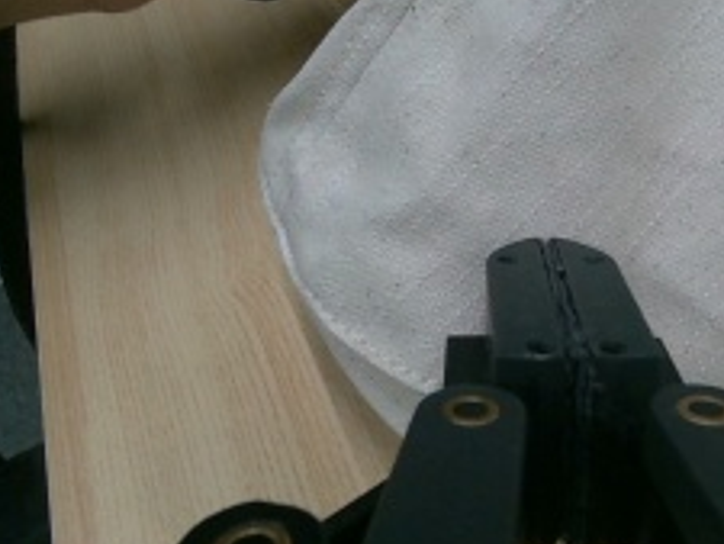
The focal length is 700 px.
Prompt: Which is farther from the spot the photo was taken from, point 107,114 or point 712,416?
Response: point 107,114

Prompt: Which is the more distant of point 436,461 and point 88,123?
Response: point 88,123

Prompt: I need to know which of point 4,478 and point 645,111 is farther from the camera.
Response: point 4,478

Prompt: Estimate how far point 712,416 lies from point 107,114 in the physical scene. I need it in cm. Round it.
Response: 23 centimetres

